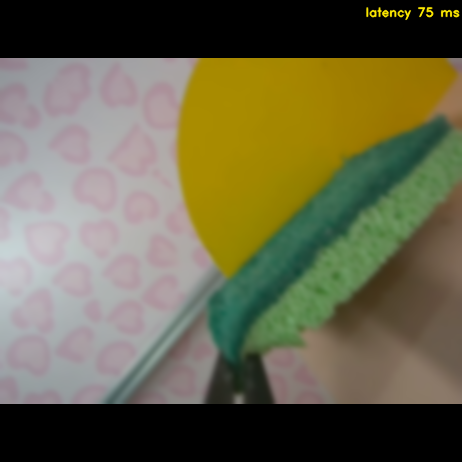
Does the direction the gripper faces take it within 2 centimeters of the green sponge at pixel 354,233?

no

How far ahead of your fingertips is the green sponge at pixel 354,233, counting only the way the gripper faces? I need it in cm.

1.7 centimeters

